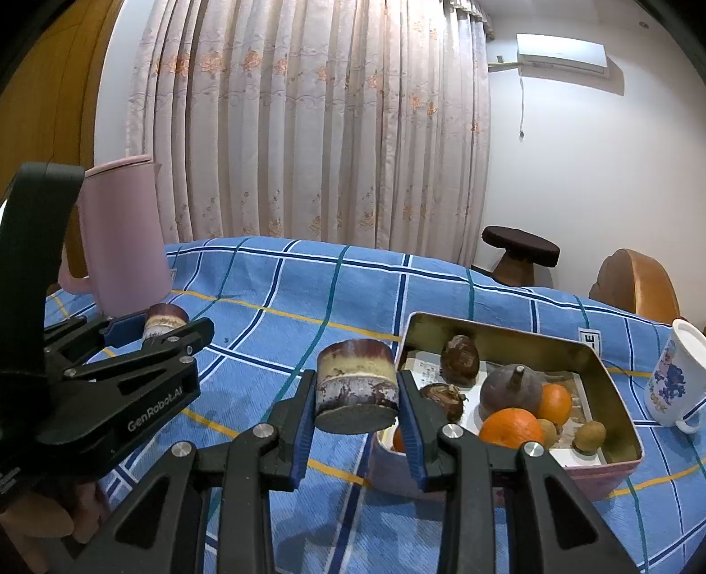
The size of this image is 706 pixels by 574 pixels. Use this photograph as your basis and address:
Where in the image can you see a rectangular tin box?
[622,415]

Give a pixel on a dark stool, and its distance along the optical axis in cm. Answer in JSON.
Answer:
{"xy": [519, 248], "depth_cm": 160.2}

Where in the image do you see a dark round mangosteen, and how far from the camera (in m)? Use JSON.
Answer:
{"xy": [510, 388], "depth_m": 0.162}

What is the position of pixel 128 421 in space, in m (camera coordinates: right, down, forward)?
(-0.076, 0.043, 0.062)

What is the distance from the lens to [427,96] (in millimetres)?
1380

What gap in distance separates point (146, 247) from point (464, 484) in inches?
16.38

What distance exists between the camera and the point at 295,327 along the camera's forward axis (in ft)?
0.959

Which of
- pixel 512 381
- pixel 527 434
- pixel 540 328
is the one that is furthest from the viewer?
pixel 540 328

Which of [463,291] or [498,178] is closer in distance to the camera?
[463,291]

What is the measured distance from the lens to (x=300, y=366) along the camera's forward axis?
239 mm

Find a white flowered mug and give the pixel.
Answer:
(676,379)

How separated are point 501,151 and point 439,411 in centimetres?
257.5

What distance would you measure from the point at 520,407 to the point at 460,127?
2088mm

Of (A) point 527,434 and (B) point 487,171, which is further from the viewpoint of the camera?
(B) point 487,171

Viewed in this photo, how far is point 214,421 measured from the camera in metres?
0.172

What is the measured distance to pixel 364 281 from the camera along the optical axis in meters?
0.312

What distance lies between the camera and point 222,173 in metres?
0.896

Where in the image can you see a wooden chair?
(636, 284)

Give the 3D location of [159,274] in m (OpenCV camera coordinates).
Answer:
(-0.284, -0.023, 0.336)

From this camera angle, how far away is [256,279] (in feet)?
1.130

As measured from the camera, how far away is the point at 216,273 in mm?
364

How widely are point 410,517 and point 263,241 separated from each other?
36.6cm
